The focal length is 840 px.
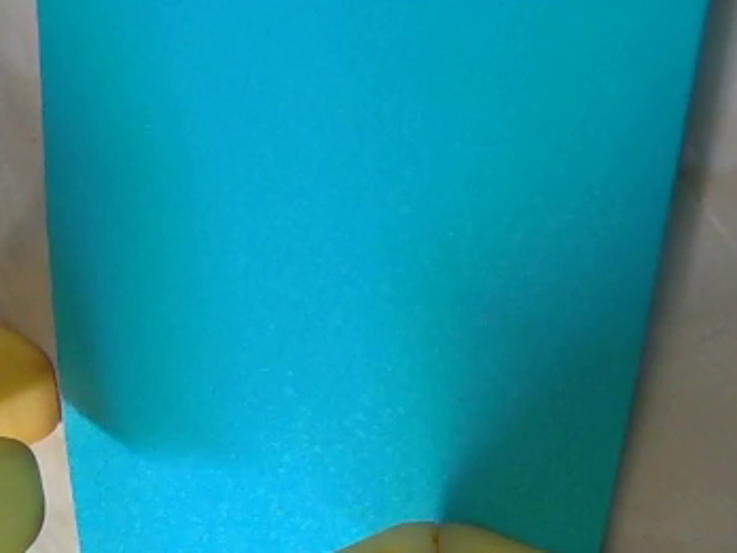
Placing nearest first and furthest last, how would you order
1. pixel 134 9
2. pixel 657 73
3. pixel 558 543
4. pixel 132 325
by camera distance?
pixel 657 73 → pixel 558 543 → pixel 134 9 → pixel 132 325

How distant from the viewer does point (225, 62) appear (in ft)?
0.316

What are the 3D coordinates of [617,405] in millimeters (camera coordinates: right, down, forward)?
(22, 11, 73)

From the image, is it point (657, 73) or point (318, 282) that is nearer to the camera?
point (657, 73)

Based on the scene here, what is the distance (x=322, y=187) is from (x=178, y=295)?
35mm

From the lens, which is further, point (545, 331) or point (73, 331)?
point (73, 331)

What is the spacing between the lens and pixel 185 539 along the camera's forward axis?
134 mm

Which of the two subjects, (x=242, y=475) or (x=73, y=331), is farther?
(x=73, y=331)

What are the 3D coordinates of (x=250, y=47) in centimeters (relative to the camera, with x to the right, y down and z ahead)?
(-1.3, -2.5, 9.3)

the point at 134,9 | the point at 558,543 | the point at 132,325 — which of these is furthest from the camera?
the point at 132,325

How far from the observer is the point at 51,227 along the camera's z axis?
0.448 feet

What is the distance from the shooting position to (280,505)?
113 mm

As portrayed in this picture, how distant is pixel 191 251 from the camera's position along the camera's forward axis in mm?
111

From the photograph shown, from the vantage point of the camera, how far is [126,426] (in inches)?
5.41

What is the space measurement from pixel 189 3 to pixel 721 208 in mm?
65

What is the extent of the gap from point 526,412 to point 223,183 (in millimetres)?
47

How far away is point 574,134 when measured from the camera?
0.223ft

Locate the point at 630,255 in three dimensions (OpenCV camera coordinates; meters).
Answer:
(0.022, -0.002, 0.068)

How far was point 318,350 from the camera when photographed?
0.099m

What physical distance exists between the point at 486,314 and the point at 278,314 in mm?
31

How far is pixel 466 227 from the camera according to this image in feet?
0.258

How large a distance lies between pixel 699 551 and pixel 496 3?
51 mm
